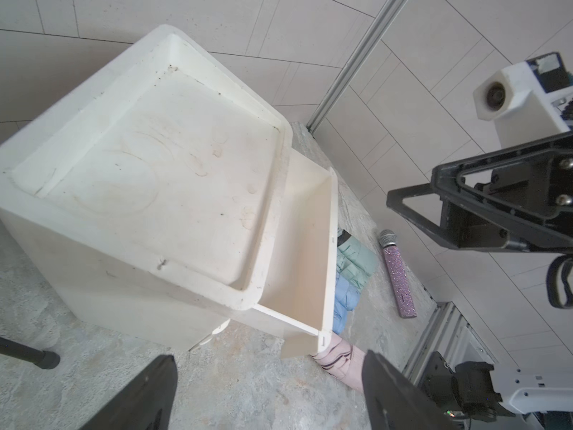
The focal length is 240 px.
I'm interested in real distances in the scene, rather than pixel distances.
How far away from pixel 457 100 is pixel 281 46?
0.46 metres

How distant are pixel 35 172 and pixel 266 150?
22.2cm

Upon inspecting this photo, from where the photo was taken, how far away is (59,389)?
274 millimetres

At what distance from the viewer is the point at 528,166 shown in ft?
0.62

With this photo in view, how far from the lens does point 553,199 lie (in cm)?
17.3

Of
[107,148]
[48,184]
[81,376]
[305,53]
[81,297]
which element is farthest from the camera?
[305,53]

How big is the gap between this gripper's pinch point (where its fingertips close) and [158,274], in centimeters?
10.8

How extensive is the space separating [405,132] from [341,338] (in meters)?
0.57

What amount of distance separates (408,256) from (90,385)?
2.801 ft

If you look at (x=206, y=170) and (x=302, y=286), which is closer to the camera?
(x=206, y=170)

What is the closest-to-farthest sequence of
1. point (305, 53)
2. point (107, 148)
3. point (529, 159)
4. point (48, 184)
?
point (48, 184), point (529, 159), point (107, 148), point (305, 53)

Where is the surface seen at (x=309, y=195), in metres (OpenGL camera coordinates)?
(0.038, 0.030, -0.417)

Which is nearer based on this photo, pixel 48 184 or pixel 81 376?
pixel 48 184

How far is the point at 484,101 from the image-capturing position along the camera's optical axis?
253mm

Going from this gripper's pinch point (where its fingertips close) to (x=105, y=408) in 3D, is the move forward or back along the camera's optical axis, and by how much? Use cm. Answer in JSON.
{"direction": "back", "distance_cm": 3.3}

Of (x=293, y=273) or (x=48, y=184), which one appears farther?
(x=293, y=273)

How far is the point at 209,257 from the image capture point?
20.5cm

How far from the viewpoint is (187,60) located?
30.2 cm

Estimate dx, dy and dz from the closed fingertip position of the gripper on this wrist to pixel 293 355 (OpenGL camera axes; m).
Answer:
(0.013, -0.090, -0.166)

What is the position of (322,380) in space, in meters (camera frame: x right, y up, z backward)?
(0.069, -0.297, -0.454)

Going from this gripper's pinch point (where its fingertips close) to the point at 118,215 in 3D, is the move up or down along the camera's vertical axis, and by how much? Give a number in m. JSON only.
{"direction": "up", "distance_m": 0.054}

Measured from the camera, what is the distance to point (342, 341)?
1.553 ft

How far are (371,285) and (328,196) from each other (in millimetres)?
379

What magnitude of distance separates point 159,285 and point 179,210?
0.221 ft

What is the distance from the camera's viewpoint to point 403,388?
7.0 cm

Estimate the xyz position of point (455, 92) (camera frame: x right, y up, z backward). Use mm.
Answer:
(420, 284, -645)

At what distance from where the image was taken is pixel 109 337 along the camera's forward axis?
0.32 m
